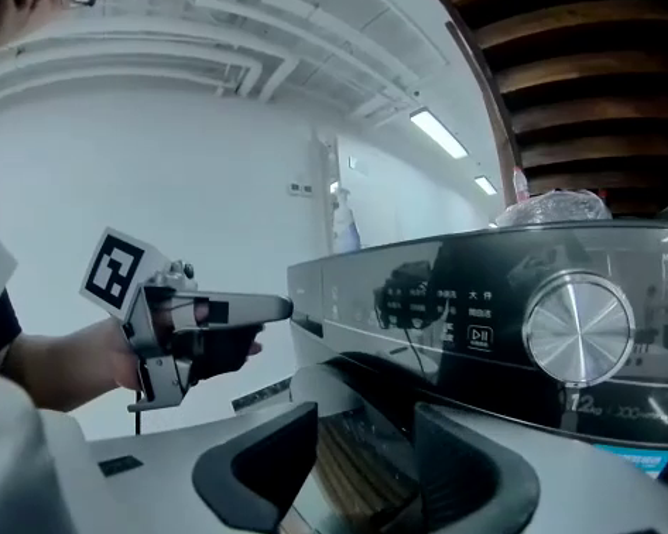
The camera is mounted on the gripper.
Q1. Which of these two is further from the camera: the spot at x=461, y=311, the spot at x=363, y=141?
A1. The spot at x=363, y=141.

Q2. Which of these two is further from the camera: the spot at x=264, y=160, the spot at x=243, y=401?
A2. The spot at x=264, y=160.

Q3. Which of these two is further from the camera: the spot at x=475, y=293, the spot at x=188, y=370?
A3. The spot at x=188, y=370.

Q4. Can you tell how far the spot at x=370, y=154 is from the camera?
A4. 6.8 feet.

